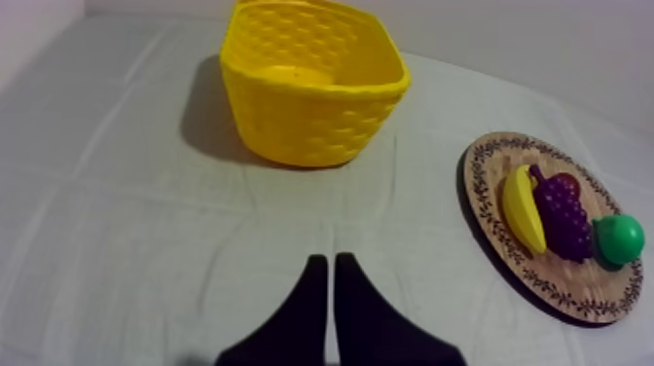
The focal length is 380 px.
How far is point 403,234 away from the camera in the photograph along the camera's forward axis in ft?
1.23

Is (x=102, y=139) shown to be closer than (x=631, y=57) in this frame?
Yes

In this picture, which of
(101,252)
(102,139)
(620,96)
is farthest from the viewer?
(620,96)

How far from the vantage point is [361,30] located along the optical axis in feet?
1.58

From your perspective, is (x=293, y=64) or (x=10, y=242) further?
(x=293, y=64)

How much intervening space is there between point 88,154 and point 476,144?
0.49 meters

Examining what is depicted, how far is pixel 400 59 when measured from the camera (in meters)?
0.39

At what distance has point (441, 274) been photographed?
0.35 metres

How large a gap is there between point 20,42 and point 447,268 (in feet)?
2.23

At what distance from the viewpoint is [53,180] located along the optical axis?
1.053 feet

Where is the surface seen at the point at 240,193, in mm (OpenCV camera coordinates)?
(-85, 7, 368)

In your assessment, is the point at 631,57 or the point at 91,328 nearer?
the point at 91,328

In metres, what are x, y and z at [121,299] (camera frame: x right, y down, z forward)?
(-0.166, 0.091, 0.261)

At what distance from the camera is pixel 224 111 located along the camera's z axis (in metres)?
0.45

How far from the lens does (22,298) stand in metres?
0.23

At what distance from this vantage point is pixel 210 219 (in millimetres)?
338

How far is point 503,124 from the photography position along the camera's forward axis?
1.936 feet

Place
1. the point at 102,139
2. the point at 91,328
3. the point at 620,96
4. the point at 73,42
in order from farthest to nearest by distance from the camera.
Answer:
1. the point at 620,96
2. the point at 73,42
3. the point at 102,139
4. the point at 91,328

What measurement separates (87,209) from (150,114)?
0.519ft

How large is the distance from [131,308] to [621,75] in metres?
1.04

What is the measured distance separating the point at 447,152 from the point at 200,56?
1.269ft

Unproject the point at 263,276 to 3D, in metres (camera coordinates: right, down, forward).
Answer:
(-0.054, 0.076, 0.309)

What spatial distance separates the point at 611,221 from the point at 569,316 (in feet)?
0.53
